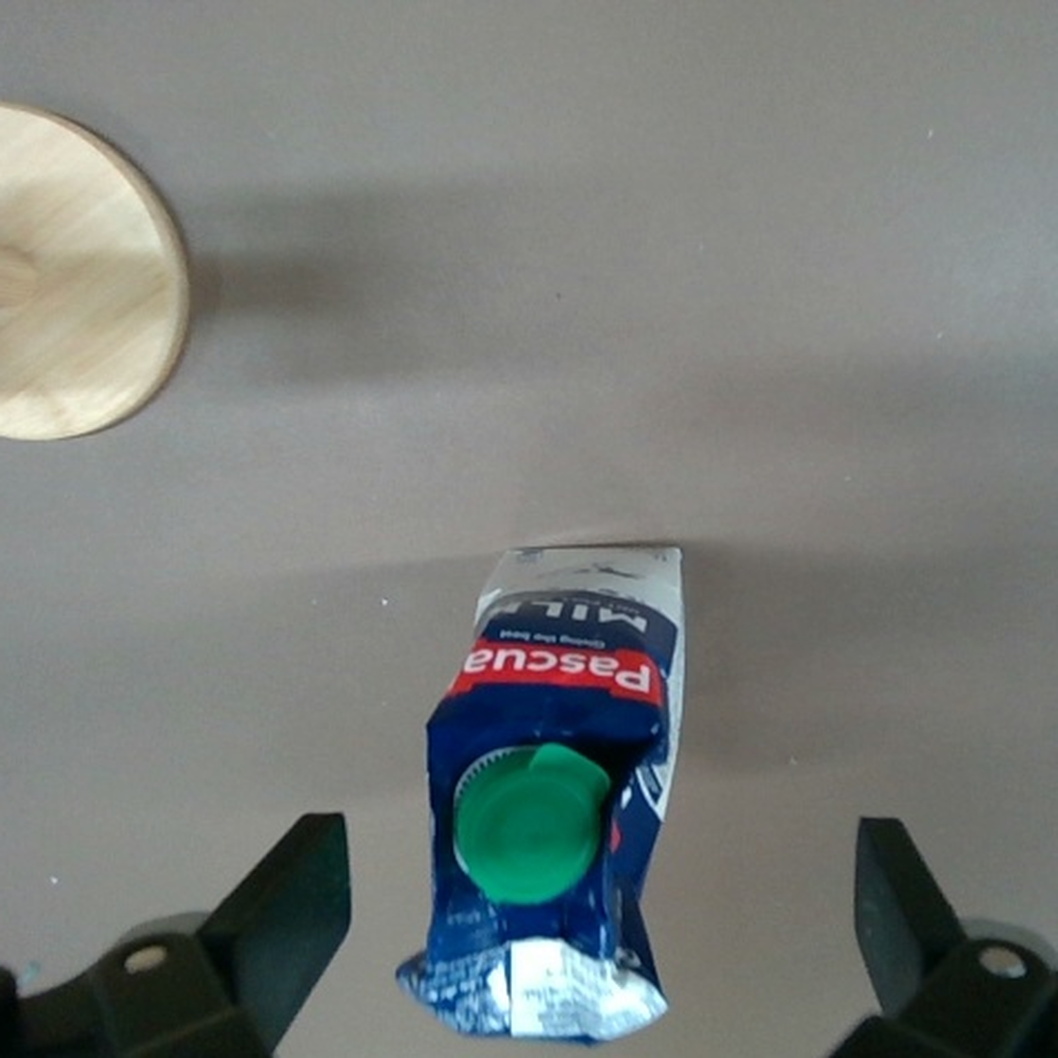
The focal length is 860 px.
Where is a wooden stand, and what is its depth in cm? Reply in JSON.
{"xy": [63, 278], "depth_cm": 33.0}
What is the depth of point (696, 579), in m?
0.374
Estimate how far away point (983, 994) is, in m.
0.099
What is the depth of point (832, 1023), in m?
0.425
